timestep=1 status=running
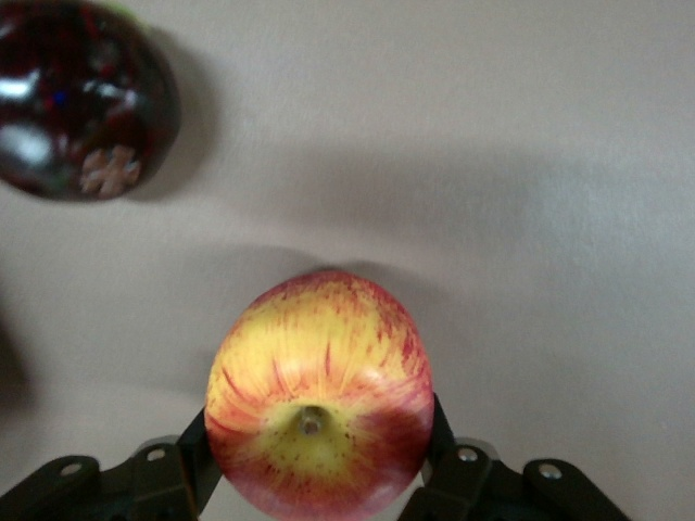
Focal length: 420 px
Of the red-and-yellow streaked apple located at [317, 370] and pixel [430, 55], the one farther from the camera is pixel [430, 55].
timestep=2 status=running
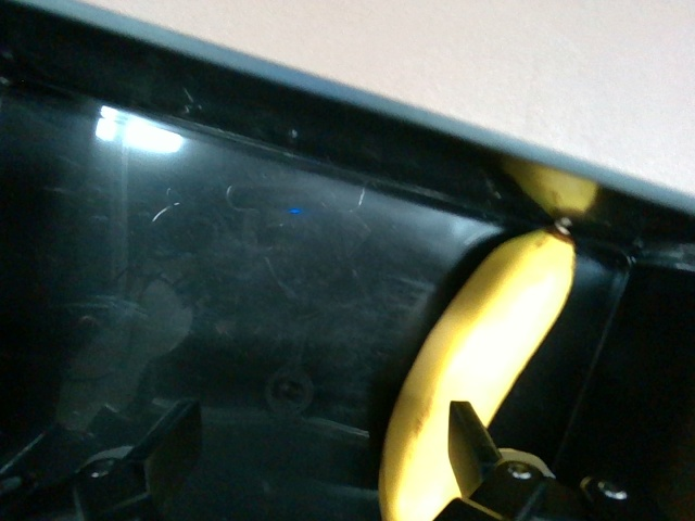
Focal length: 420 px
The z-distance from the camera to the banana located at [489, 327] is 17.4 cm.
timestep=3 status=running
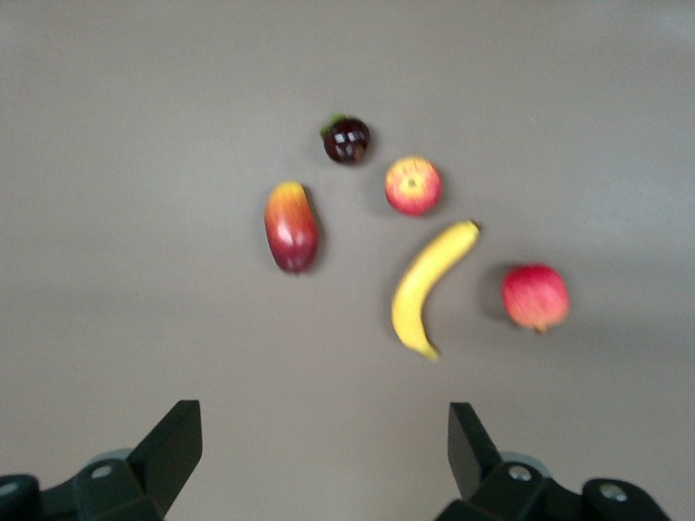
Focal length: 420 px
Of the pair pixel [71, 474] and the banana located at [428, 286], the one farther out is pixel [71, 474].
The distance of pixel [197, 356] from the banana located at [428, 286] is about 36.2 cm.
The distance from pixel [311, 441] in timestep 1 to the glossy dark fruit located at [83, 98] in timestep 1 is 10.9 cm.
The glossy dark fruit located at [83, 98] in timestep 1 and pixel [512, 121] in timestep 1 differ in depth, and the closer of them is the glossy dark fruit located at [83, 98] in timestep 1.
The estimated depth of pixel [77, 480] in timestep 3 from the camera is 10.1 cm.
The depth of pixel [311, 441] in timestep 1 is 11.9 cm.
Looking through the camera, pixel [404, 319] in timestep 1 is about 12.9 cm away.
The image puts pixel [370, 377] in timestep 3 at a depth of 60.3 cm.
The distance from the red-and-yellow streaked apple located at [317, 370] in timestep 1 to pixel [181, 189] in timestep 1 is 9.6 cm.
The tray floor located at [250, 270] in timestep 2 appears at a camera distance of 19.5 cm.
